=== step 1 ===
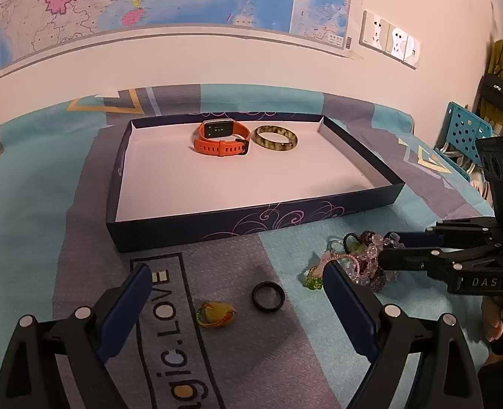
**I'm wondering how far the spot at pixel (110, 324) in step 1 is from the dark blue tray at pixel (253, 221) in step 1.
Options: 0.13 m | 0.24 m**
0.13 m

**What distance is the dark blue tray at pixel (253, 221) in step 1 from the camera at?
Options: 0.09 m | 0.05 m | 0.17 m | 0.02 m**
0.17 m

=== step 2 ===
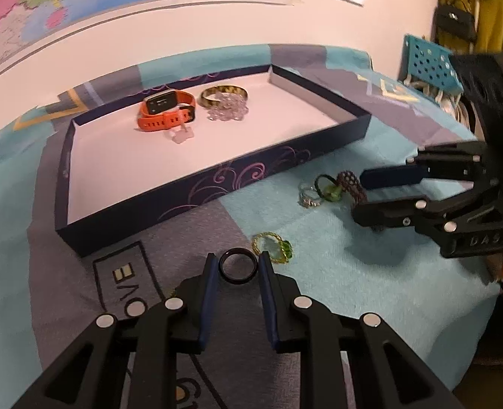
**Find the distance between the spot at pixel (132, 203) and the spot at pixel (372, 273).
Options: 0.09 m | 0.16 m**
0.16 m

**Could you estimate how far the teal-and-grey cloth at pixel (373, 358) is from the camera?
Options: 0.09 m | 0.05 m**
0.05 m

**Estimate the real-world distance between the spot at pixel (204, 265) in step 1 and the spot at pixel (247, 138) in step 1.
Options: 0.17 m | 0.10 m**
0.17 m

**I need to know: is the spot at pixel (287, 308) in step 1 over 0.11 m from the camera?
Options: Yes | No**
Yes

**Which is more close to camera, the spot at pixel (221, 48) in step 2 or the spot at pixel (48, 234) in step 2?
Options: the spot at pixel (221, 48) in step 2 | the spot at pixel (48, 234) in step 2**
the spot at pixel (48, 234) in step 2

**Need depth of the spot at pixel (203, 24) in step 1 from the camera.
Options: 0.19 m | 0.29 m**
0.29 m

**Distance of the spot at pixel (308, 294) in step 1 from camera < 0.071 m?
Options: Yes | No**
No

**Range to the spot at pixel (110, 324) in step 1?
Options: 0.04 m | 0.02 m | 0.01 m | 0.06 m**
0.06 m

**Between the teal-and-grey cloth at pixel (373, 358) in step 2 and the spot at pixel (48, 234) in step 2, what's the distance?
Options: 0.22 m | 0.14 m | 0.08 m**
0.22 m

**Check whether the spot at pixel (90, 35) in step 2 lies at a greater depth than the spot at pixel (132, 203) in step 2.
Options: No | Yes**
Yes

